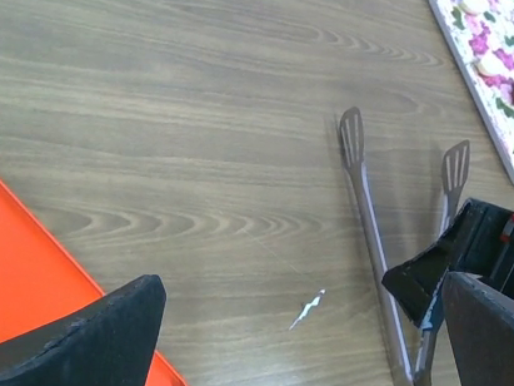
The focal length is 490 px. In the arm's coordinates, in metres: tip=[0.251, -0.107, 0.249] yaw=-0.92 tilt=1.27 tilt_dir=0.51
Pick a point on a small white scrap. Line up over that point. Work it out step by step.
Small white scrap: pixel (312, 305)
Where the gripper would land: (166, 358)
Gap right in the picture ≈ 0.120 m
Gap up in the picture ≈ 0.049 m
Picture right, in the arm's axes = (cos(yaw), sin(yaw)) = (cos(-0.92), sin(-0.92)) = (0.606, -0.796)
Picture up, in the arm's axes = (-sin(yaw), cos(yaw)) = (0.796, 0.606)
Move = gap right × picture right + gap up × picture up = 0.120 × (0.606, -0.796) + 0.049 × (0.796, 0.606) = (0.112, -0.066) m
Target = tip + move = (0.251, -0.107) + (0.112, -0.066) = (0.363, -0.173) m
Length of the move = √(0.112² + (-0.066)²) = 0.130 m
Lined up before moving (within 0.02 m)? 0.130 ≥ 0.02, so no
